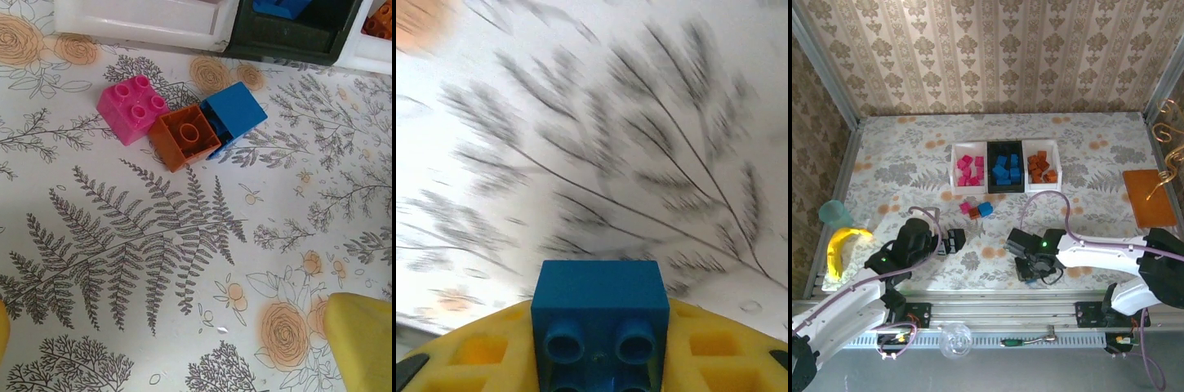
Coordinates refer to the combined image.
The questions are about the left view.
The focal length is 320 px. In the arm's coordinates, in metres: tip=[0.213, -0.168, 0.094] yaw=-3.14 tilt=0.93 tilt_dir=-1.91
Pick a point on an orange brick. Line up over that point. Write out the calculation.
Orange brick: at (184, 137)
Where the gripper would land: (100, 322)
Error right in the image: about 0.039 m
Error up in the image: about 0.104 m
Image right, in the arm's axes = (cos(yaw), sin(yaw)) = (cos(-3.14), sin(-3.14)) = (-1.000, -0.002)
Image up, in the arm's axes = (-sin(yaw), cos(yaw)) = (0.002, -1.000)
Move = error right * image right + error up * image up = 0.039 * (-1.000, -0.002) + 0.104 * (0.002, -1.000) = (-0.039, -0.104) m
Goal = tip + move = (0.213, -0.168) + (-0.039, -0.104) = (0.174, -0.272) m
Distance to move = sqrt((-0.039)^2 + (-0.104)^2) = 0.111 m
Lined up already (within 0.02 m)? 0.111 >= 0.02, so no
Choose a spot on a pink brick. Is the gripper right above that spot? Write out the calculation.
Pink brick: at (133, 108)
Where the gripper would land: (100, 322)
Error right in the image: about 0.005 m
Error up in the image: about 0.115 m
Image right, in the arm's axes = (cos(yaw), sin(yaw)) = (cos(-3.14), sin(-3.14)) = (-1.000, -0.002)
Image up, in the arm's axes = (-sin(yaw), cos(yaw)) = (0.002, -1.000)
Move = error right * image right + error up * image up = 0.005 * (-1.000, -0.002) + 0.115 * (0.002, -1.000) = (-0.005, -0.115) m
Goal = tip + move = (0.213, -0.168) + (-0.005, -0.115) = (0.208, -0.283) m
Distance to move = sqrt((-0.005)^2 + (-0.115)^2) = 0.115 m
Lined up (within 0.02 m)? 0.115 >= 0.02, so no
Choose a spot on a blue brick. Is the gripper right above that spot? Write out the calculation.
Blue brick: at (234, 114)
Where the gripper would land: (100, 322)
Error right in the image: about 0.071 m
Error up in the image: about 0.124 m
Image right, in the arm's axes = (cos(yaw), sin(yaw)) = (cos(-3.14), sin(-3.14)) = (-1.000, -0.002)
Image up, in the arm's axes = (-sin(yaw), cos(yaw)) = (0.002, -1.000)
Move = error right * image right + error up * image up = 0.071 * (-1.000, -0.002) + 0.124 * (0.002, -1.000) = (-0.071, -0.124) m
Goal = tip + move = (0.213, -0.168) + (-0.071, -0.124) = (0.142, -0.292) m
Distance to move = sqrt((-0.071)^2 + (-0.124)^2) = 0.143 m
Lined up (within 0.02 m)? 0.143 >= 0.02, so no
